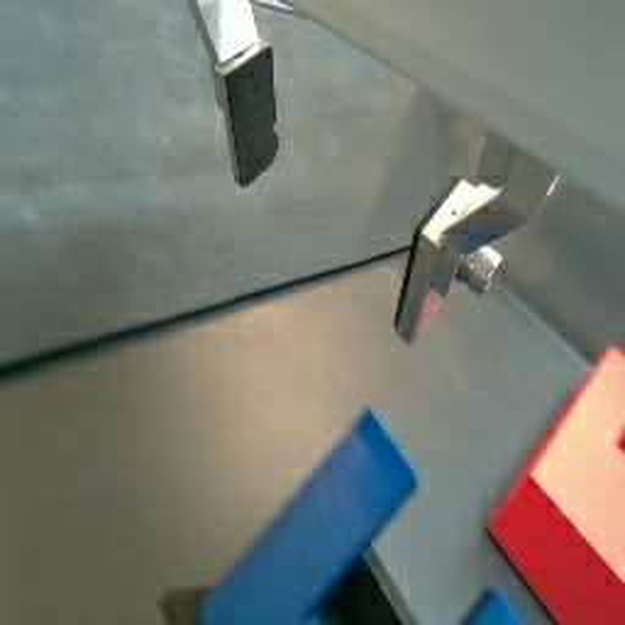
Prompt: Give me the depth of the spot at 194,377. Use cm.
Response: 27.1

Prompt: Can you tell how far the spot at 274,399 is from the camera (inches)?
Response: 11.0

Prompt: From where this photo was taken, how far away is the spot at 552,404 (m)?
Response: 0.387

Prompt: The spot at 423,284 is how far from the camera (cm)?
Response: 11.6

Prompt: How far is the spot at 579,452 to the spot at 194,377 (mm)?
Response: 273

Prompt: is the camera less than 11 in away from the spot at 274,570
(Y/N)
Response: Y

